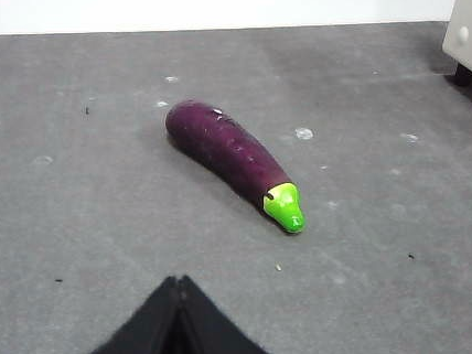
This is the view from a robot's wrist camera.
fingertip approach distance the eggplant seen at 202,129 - 28.0 cm
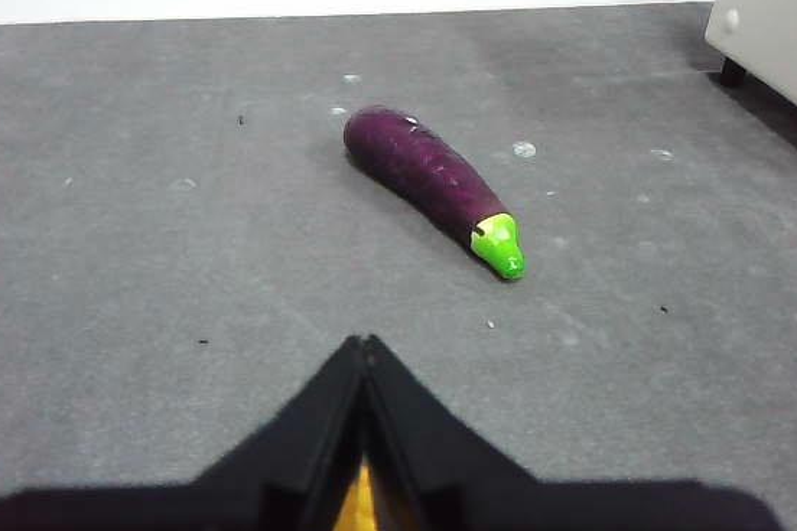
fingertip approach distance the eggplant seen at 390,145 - 28.0 cm
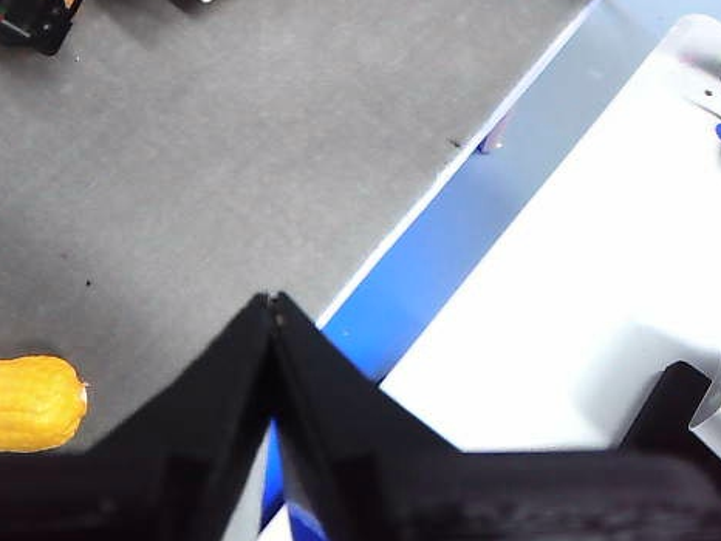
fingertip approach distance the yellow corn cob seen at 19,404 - 18.5 cm
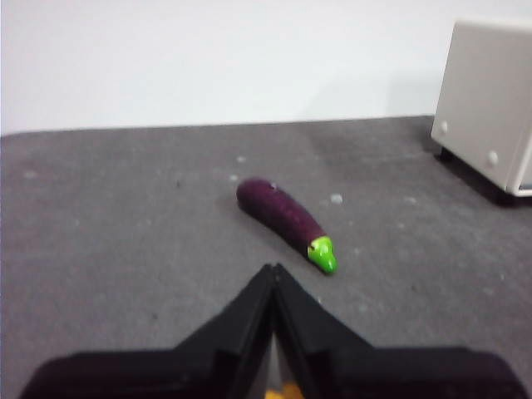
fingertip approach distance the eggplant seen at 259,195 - 28.3 cm
